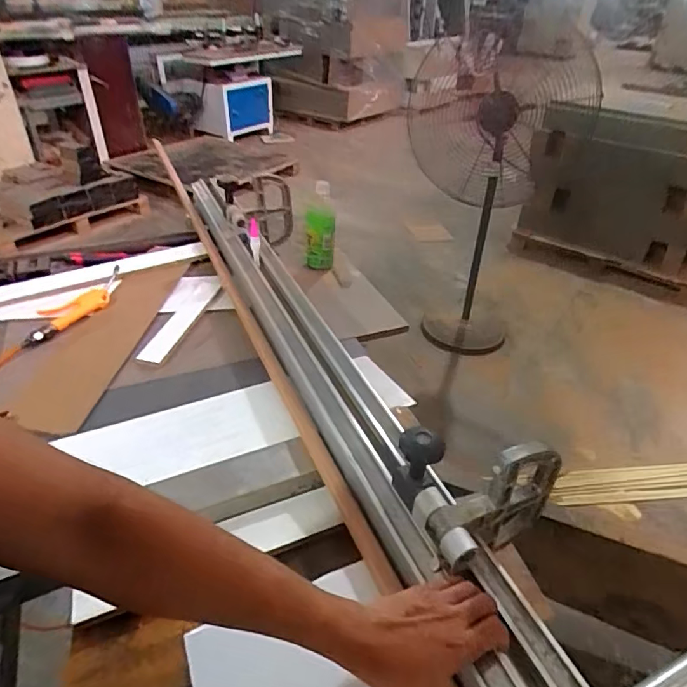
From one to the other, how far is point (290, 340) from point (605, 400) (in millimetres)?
1655

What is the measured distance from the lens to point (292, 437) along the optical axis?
0.73m

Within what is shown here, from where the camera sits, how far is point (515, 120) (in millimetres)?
1662

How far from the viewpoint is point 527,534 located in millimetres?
1163

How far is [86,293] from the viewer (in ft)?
3.31

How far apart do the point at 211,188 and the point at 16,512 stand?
3.810 ft

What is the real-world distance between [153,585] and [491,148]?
1.88 metres

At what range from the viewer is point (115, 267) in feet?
3.55

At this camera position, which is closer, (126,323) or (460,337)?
(126,323)

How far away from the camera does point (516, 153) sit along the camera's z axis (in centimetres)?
184.5

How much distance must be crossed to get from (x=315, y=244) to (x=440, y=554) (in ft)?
2.65

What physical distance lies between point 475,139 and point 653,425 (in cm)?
129.5

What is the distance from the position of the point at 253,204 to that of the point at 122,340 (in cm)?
41.8

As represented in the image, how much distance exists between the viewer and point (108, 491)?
12.73 inches

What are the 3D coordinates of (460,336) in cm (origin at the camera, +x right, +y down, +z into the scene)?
(53.0, -3.3, 224.7)

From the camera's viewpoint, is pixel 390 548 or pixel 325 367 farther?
pixel 325 367

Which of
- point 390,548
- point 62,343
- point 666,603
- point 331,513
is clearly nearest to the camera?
point 390,548

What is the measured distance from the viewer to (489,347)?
218.5 cm

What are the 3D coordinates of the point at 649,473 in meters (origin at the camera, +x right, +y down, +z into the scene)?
(1.056, 0.451, 1.705)

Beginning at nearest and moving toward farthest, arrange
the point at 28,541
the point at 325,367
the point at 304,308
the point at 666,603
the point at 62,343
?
1. the point at 28,541
2. the point at 325,367
3. the point at 304,308
4. the point at 62,343
5. the point at 666,603

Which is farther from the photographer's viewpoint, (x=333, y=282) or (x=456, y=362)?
(x=456, y=362)

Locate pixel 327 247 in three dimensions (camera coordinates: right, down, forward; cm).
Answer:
(-3.8, -22.4, 115.2)

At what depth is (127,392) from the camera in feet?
2.72
